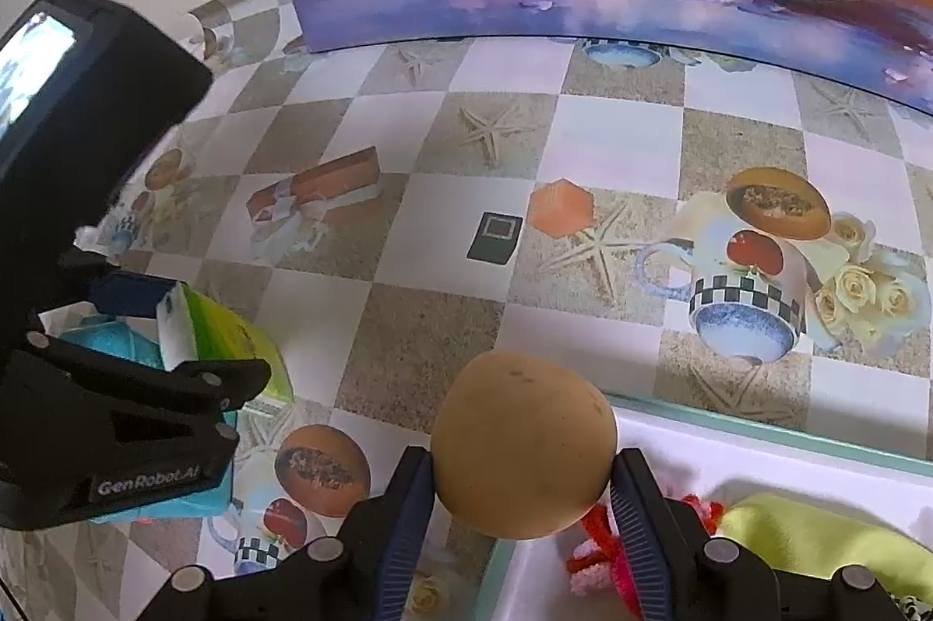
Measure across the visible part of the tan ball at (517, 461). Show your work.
Actual size: about 4.7 cm
Edge pixels: (493, 536), (550, 363)
Size in pixels = sqrt((550 - 493)^2 + (536 - 363)^2) = 182 px
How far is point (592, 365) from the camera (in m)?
0.188
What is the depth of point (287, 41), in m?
0.321
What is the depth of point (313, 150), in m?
0.260
